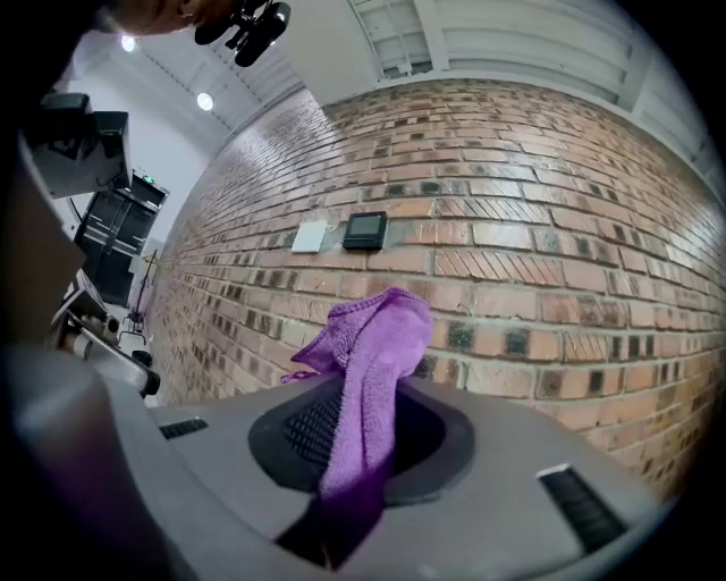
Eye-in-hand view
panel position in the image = <366, 228>
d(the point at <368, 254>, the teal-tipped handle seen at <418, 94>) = Can't see any teal-tipped handle
